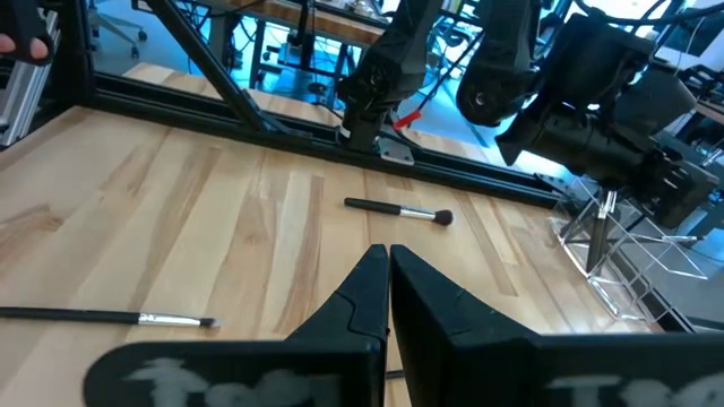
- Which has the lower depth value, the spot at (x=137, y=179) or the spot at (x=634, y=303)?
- The spot at (x=137, y=179)
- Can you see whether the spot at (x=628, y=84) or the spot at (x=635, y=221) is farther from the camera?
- The spot at (x=635, y=221)
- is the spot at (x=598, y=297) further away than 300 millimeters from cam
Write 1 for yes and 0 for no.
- 1
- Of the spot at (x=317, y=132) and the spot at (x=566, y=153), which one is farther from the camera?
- The spot at (x=317, y=132)
